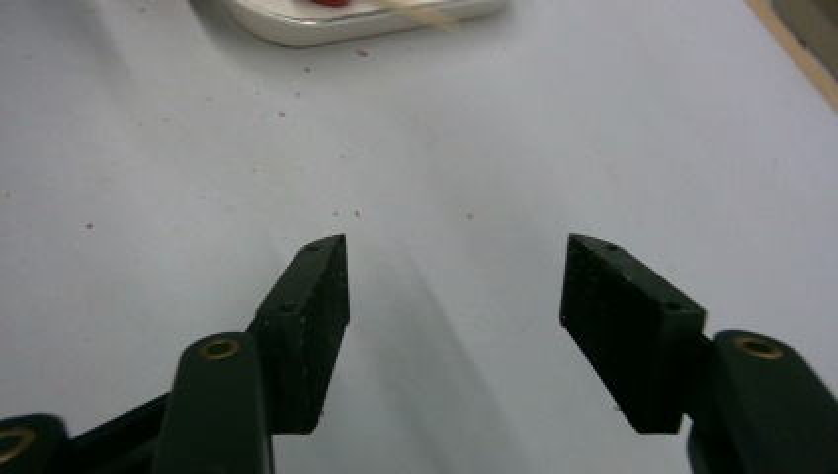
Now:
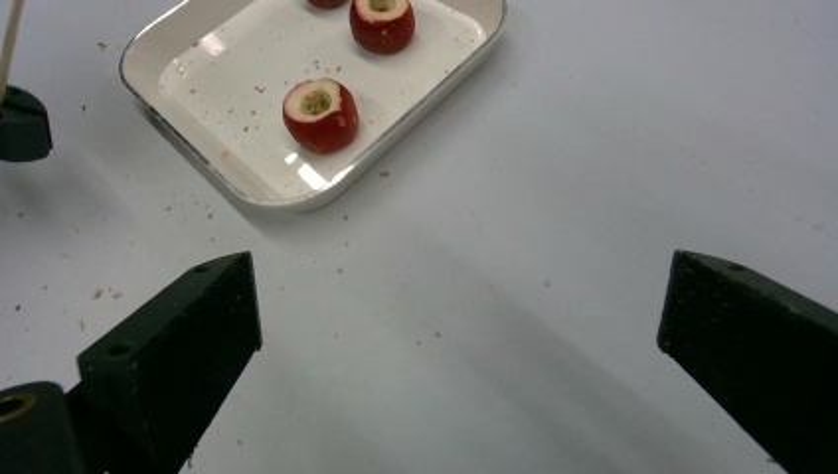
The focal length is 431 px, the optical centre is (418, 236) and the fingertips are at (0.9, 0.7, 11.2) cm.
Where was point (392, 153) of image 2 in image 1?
[377, 39]
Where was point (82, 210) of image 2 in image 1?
out of view
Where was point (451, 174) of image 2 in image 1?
[423, 88]
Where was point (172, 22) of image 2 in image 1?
out of view
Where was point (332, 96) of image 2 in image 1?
out of view
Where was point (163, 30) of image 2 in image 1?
out of view
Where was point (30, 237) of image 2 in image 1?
out of view
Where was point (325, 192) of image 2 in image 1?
[302, 26]
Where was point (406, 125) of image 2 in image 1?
[397, 18]
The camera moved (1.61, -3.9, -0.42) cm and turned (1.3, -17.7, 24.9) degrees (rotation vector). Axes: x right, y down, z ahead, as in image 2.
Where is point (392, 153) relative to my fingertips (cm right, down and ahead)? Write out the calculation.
Match in image 1: (377, 39)
Lens distortion: small
Corrected for the turn = (377, 39) rotated by (-1.3, 17.7, -24.9) degrees = (430, 59)
Disparity in y = 59 - 153 = -94 px
Pixels from centre = 59 - 236 = -177 px
Depth = (focal length · move down - pixels from centre · move ahead) / disparity = (431 · (-3.9) - (-177) · (-0.42)) / (-94) = (-1680.9 - 74.34) / (-94) = -1755.24 / (-94) = 18.7 cm
Right of the camera = (x - centre x) · depth / focal length = (392 - 418) · 18.7 / 431 = -1.1 cm
Down from the camera = (y - centre y) · depth / focal length = (153 - 236) · 18.7 / 431 = -3.6 cm
Offset = (right, down, depth) - fingertips = (-1.1, -3.6, 18.7) - (0.9, 0.7, 11.2) = (-2.0, -4.3, 7.5) cm
Between the fingers? no
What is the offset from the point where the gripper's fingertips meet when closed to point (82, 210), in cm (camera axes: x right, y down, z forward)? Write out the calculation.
Match in image 1: out of view, so can't triangulate
Depth by eye ≈ 19.5 cm
Right of the camera ≈ -15.4 cm
Down from the camera ≈ -1.2 cm
Offset = (right, down, depth) - fingertips = (-15.4, -1.2, 19.5) - (0.9, 0.7, 11.2) = (-16.3, -1.9, 8.3) cm
Between the fingers? no
